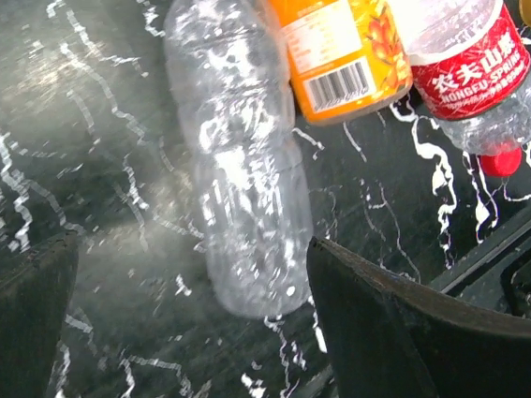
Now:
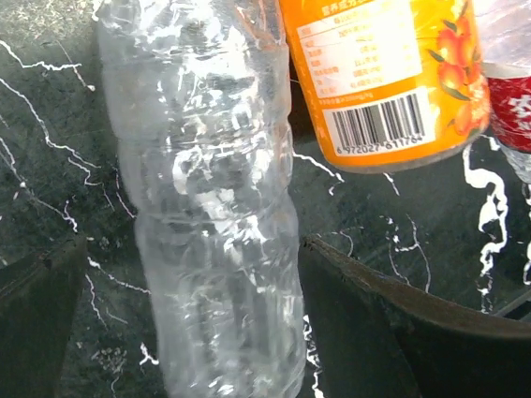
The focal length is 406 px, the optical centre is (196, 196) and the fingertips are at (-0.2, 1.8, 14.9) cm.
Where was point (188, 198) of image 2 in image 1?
[224, 134]
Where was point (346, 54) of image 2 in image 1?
[314, 40]
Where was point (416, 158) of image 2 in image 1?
[366, 106]
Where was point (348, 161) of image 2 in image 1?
[322, 115]
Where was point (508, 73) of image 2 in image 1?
[427, 60]
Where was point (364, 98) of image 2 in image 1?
[328, 67]
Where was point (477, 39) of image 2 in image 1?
[395, 29]
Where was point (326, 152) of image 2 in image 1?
[307, 114]
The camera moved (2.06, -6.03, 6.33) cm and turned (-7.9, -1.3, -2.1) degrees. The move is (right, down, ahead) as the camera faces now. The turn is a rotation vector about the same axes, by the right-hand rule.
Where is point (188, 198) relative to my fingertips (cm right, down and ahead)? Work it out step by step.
Match in image 1: (224, 134)
Lens distortion: small
Without the rotation = (224, 134) rotated by (7.9, 1.3, 2.1) degrees = (238, 76)
Shift in y = 76 − 198 = -122 px
Pixels from centre = 76 − 196 = -120 px
Depth = (focal length × move down − pixels from centre × move ahead) ÷ shift = (406 × (-6.03) − (-120) × 6.33) ÷ (-122) = (-2448.18 − (-759.6)) ÷ (-122) = -1688.58 ÷ (-122) = 13.8 cm
Right of the camera = (x − centre x) × depth ÷ focal length = (188 − 196) × 13.8 ÷ 406 = -0.3 cm
Down from the camera = (y − centre y) × depth ÷ focal length = (198 − 196) × 13.8 ÷ 406 = 0.1 cm
From the fingertips = (right, down, depth) − fingertips = (-0.3, 0.1, 13.8) − (-0.2, 1.8, 14.9) = (-0.1, -1.7, -1.1) cm
Would the fingertips close on that exact spot? no
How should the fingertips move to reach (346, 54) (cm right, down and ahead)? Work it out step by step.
Match in image 1: (314, 40)
Lens distortion: small
Without the rotation = (314, 40) rotated by (7.9, 1.3, 2.1) degrees = (339, -25)
Shift in y = -25 − 54 = -79 px
Pixels from centre = -25 − 196 = -221 px
Depth = (focal length × move down − pixels from centre × move ahead) ÷ shift = (406 × (-6.03) − (-221) × 6.33) ÷ (-79) = (-2448.18 − (-1398.93)) ÷ (-79) = -1049.25 ÷ (-79) = 13.3 cm
Right of the camera = (x − centre x) × depth ÷ focal length = (346 − 196) × 13.3 ÷ 406 = 4.9 cm
Down from the camera = (y − centre y) × depth ÷ focal length = (54 − 196) × 13.3 ÷ 406 = -4.7 cm
From the fingertips = (right, down, depth) − fingertips = (4.9, -4.7, 13.3) − (-0.2, 1.8, 14.9) = (5.1, -6.5, -1.6) cm
Would the fingertips close on that exact spot? no
